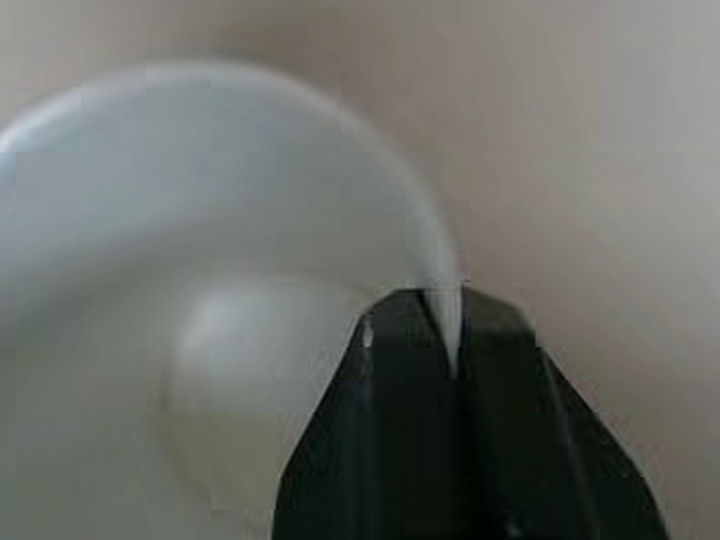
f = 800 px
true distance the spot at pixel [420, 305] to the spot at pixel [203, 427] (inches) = 2.7
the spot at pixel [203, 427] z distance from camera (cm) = 13.8
